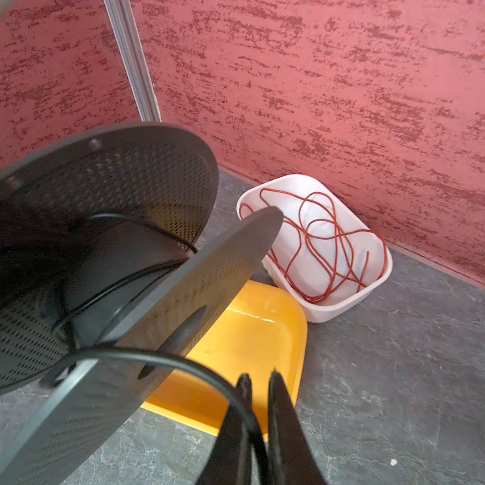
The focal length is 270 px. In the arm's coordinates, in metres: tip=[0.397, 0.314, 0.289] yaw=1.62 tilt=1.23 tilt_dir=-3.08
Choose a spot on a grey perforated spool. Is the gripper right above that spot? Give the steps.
Grey perforated spool: pixel (105, 389)
Going straight down, the gripper lands at: (261, 472)
Error right in the picture ≈ -0.054 m
Error up in the picture ≈ 0.003 m
Picture right, in the arm's axes = (cos(yaw), sin(yaw)) = (cos(1.62), sin(1.62)) = (-0.049, 0.999)
Picture up, in the arm's axes = (-sin(yaw), cos(yaw)) = (-0.999, -0.049)
Move = error right * picture right + error up * picture up = -0.054 * (-0.049, 0.999) + 0.003 * (-0.999, -0.049) = (0.000, -0.054) m
Target = tip + move = (0.397, 0.314) + (0.000, -0.054) = (0.397, 0.260) m
Length of the move = sqrt(0.000^2 + (-0.054)^2) = 0.054 m
Lined up (within 0.02 m)? 0.054 >= 0.02, so no
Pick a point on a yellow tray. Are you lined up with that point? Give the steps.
Yellow tray: pixel (254, 342)
Going straight down, the gripper lands at: (261, 472)
Error right in the picture ≈ -0.007 m
Error up in the picture ≈ 0.130 m
Picture right, in the arm's axes = (cos(yaw), sin(yaw)) = (cos(1.62), sin(1.62)) = (-0.049, 0.999)
Picture up, in the arm's axes = (-sin(yaw), cos(yaw)) = (-0.999, -0.049)
Move = error right * picture right + error up * picture up = -0.007 * (-0.049, 0.999) + 0.130 * (-0.999, -0.049) = (-0.130, -0.013) m
Target = tip + move = (0.397, 0.314) + (-0.130, -0.013) = (0.267, 0.301) m
Length of the move = sqrt((-0.130)^2 + (-0.013)^2) = 0.131 m
Lined up (within 0.02 m)? 0.131 >= 0.02, so no
